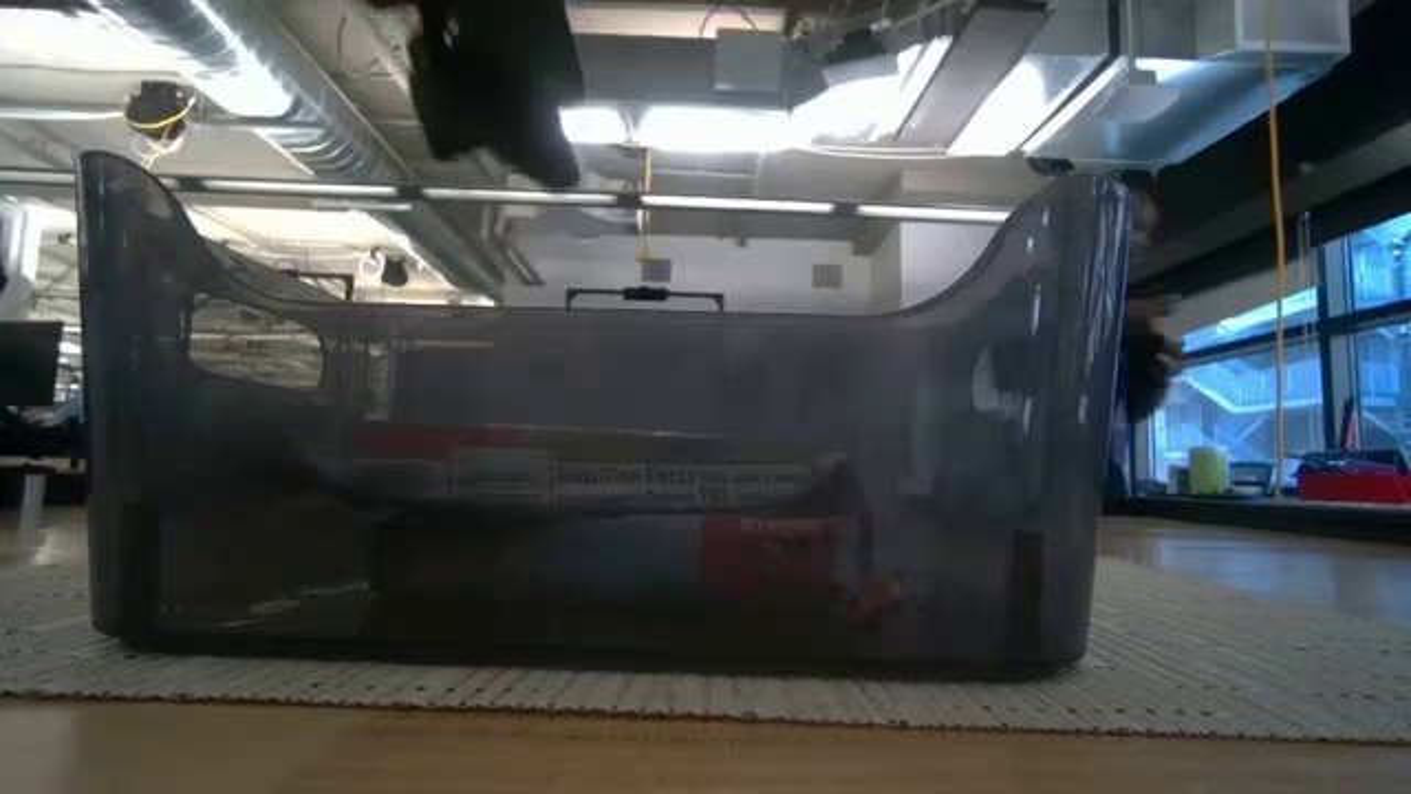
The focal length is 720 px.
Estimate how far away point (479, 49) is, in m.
0.26
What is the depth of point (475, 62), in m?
0.26
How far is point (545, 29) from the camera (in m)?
0.20
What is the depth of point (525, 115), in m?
0.25
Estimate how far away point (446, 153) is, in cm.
31.1
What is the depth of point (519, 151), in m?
0.24
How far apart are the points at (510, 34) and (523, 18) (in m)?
0.006
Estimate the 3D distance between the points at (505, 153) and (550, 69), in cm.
5.4
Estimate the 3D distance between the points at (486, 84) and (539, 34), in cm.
6.3
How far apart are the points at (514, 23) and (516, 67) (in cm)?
1.1
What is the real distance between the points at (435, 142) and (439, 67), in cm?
4.9
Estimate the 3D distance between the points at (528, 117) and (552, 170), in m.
0.03
